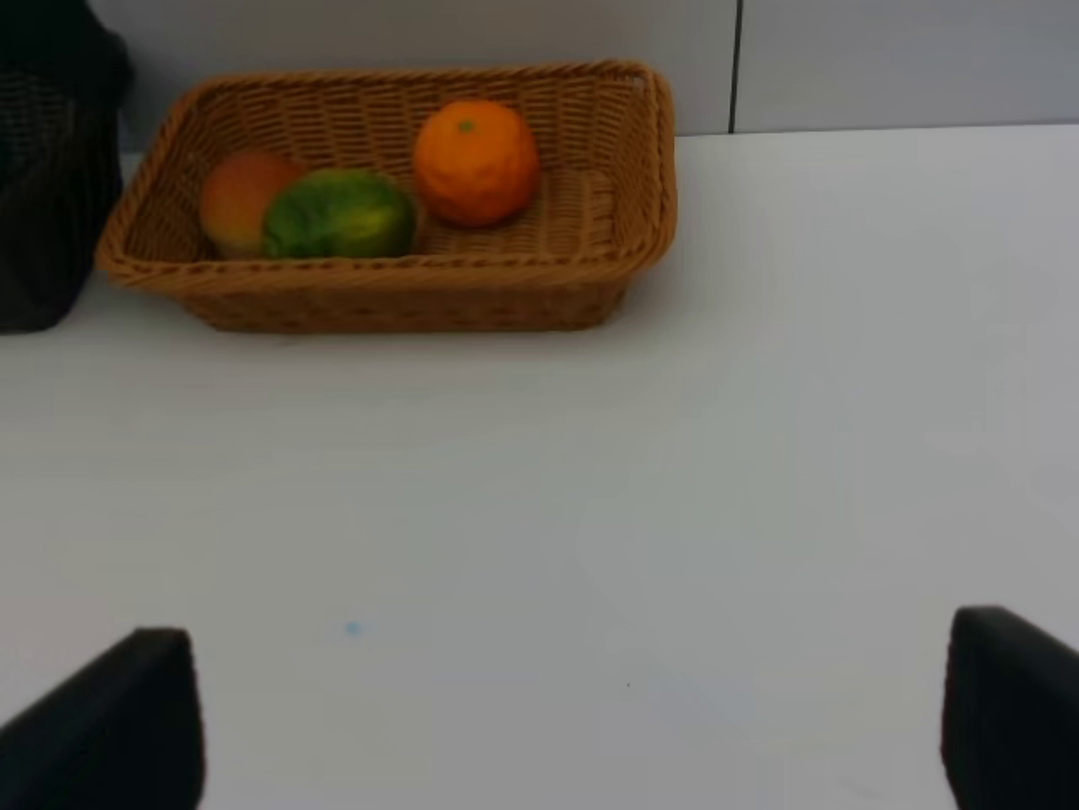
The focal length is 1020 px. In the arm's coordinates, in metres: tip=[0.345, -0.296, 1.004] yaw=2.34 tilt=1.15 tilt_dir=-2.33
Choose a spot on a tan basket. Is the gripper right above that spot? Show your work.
Tan basket: at (390, 287)
Where the gripper would land: below the picture
Gap right in the picture ≈ -0.082 m
Gap up in the picture ≈ 0.323 m
Picture right, in the arm's axes = (cos(yaw), sin(yaw)) = (cos(2.34), sin(2.34)) = (-0.696, 0.718)
Picture up, in the arm's axes = (-sin(yaw), cos(yaw)) = (-0.718, -0.696)
Move = gap right · picture right + gap up · picture up = -0.082 · (-0.696, 0.718) + 0.323 · (-0.718, -0.696) = (-0.175, -0.284) m
Target = tip + move = (0.345, -0.296) + (-0.175, -0.284) = (0.170, -0.580) m
Length of the move = √((-0.175)² + (-0.284)²) = 0.334 m
Lined up (within 0.02 m)? 0.334 ≥ 0.02, so no
